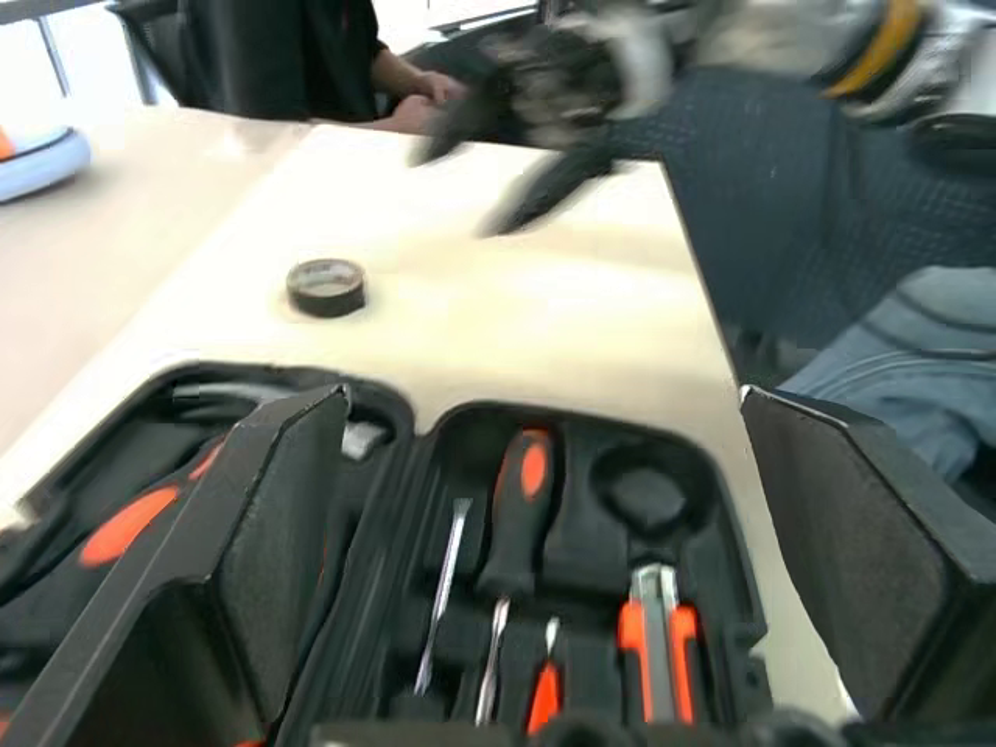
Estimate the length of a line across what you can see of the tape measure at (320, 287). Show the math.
True size ≈ 4.9 cm
Edge pixels: (287, 287), (363, 287)
Size in the image = 363 - 287 = 76 px
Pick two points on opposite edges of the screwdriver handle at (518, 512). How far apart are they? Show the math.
True size ≈ 2.3 cm
Edge pixels: (492, 508), (546, 518)
Size in the image = √((546 - 492)² + (518 - 508)²) = 55 px
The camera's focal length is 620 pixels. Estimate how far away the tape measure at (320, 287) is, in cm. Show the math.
Distance from the camera = focal length × true size / size in the image = 620 × 4.9 / 76 = 40.0 cm
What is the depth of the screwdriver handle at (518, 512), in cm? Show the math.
Distance from the camera = focal length × true size / size in the image = 620 × 2.3 / 55 = 25.9 cm
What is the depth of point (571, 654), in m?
0.218
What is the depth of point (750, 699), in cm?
20.6
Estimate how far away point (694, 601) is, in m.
0.239
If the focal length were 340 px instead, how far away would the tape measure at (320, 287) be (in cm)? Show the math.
Distance from the camera = focal length × true size / size in the image = 340 × 4.9 / 76 = 21.9 cm
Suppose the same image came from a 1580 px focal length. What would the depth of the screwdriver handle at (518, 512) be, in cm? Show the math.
Distance from the camera = focal length × true size / size in the image = 1580 × 2.3 / 55 = 66.1 cm
